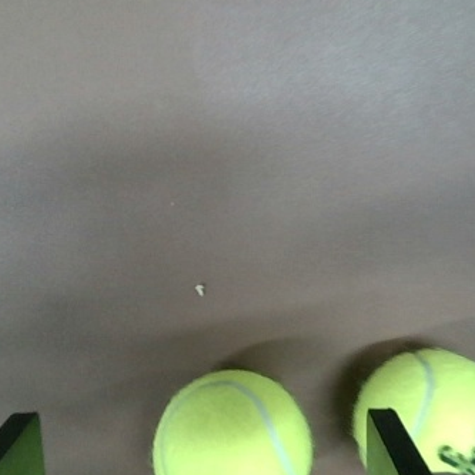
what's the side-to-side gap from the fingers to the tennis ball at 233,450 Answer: Right 0.3 inches.
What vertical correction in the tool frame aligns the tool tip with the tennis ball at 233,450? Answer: Down 1.4 inches.
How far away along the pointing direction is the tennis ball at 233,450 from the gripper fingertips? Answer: 1.8 inches.
